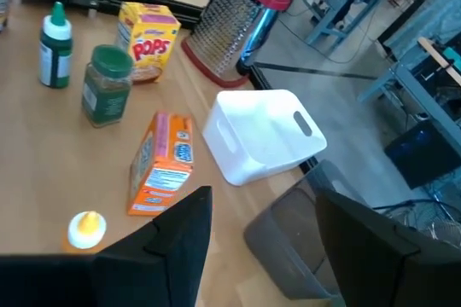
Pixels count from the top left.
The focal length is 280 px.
Is the green-lidded jar sitting left or right of the fingertips?
left

Fingertips to the orange box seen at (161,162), what's the distance? Measure in cm.
17.6 centimeters

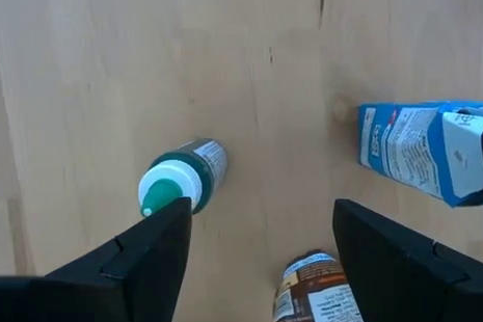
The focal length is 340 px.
Is the green-capped bottle seen at (181,176) sitting left or right of the fingertips?
left

Fingertips to the brown jar seen at (316,296), what's the distance? Measure in cm.
11.8 centimeters

